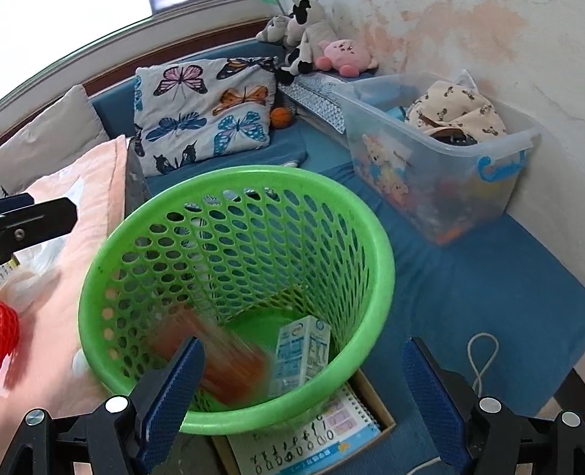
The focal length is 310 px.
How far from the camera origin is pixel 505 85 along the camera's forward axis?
518 millimetres

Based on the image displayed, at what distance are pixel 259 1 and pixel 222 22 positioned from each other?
0.893 feet

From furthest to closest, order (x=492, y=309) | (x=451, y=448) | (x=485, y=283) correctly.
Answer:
(x=485, y=283) > (x=492, y=309) > (x=451, y=448)

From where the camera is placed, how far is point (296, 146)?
1.027 metres

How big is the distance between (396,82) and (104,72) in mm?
1455

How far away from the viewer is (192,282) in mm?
375

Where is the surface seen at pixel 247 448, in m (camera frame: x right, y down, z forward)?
(-0.062, 0.276, 0.340)

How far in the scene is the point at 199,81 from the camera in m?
1.076

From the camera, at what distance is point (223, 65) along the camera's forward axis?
1094 millimetres

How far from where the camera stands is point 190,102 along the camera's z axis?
1.085 metres

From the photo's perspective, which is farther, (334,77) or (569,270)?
(334,77)

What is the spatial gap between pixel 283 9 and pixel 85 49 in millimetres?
1233

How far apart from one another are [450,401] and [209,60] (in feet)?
4.336

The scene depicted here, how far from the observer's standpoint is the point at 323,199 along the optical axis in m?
0.298

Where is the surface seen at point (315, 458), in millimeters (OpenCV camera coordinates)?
(25, 266, 308)

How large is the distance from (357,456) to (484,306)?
339 millimetres

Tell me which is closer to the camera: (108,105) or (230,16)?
(108,105)

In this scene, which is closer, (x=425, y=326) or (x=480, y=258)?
(x=425, y=326)

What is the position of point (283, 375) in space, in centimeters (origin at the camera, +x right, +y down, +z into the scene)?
(-1.1, 16.3, 34.5)

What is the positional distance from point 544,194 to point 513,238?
0.129m

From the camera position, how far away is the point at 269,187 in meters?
0.325

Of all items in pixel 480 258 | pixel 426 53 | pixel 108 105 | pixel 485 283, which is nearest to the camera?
pixel 485 283

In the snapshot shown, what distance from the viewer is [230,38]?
1.359 m
